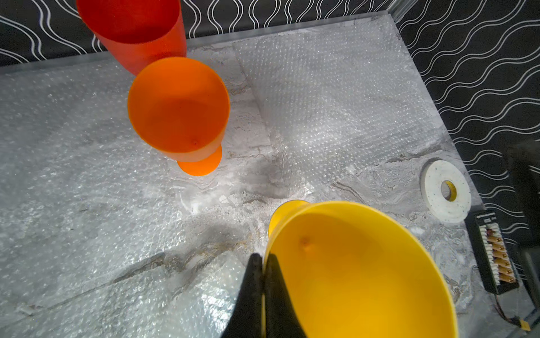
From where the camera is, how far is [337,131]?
1.256 ft

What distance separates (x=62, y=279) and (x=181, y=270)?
5.67 inches

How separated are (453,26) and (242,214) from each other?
617mm

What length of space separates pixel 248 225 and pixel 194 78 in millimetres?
218

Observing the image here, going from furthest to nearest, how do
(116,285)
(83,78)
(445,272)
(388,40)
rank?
(388,40), (445,272), (83,78), (116,285)

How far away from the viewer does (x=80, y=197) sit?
267 mm

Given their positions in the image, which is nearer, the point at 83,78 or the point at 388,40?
the point at 83,78

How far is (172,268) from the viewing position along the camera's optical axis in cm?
27.6

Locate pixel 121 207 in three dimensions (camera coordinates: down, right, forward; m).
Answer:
(0.062, -0.212, 0.275)

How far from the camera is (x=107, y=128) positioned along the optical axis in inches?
11.45

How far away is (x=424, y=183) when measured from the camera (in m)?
0.399

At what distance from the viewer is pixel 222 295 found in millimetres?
282

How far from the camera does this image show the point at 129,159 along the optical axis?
29.0 cm

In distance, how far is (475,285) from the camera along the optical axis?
38.6cm

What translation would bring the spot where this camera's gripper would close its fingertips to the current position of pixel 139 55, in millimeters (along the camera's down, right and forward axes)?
(-146, -123, 87)

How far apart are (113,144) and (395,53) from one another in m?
0.617

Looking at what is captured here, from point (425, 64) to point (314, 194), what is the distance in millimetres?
478

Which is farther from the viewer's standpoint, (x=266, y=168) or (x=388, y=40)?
(x=388, y=40)

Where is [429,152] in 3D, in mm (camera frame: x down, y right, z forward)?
(-20, 371, 429)

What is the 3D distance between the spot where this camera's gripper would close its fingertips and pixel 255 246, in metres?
0.226

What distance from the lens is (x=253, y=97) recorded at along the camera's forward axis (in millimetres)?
357

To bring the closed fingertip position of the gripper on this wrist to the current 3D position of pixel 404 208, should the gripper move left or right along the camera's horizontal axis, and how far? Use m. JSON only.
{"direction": "right", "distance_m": 0.281}

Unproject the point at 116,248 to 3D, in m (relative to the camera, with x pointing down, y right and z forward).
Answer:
(0.114, -0.210, 0.265)

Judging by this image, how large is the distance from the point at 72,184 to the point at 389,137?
22.25 inches

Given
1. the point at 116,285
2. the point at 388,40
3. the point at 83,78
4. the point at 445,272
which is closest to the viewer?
the point at 116,285

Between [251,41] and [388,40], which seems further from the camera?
[388,40]

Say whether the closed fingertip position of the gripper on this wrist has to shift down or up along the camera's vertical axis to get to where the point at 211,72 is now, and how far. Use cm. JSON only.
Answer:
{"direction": "up", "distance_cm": 12.8}
